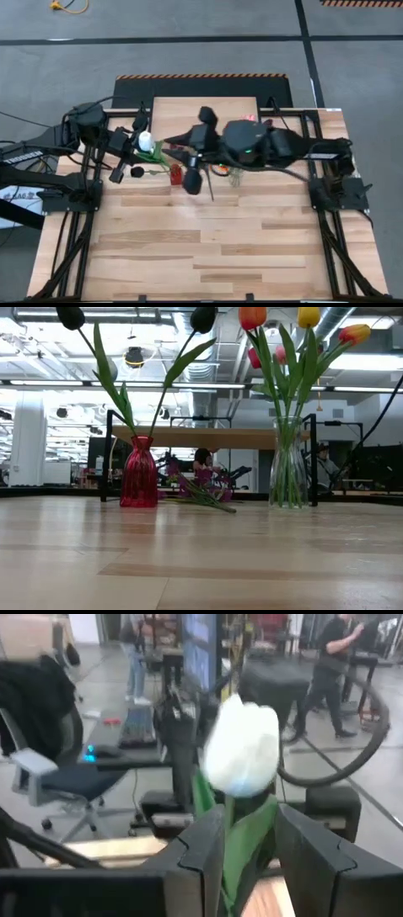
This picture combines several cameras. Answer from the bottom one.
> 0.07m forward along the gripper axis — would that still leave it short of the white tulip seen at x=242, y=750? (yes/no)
no
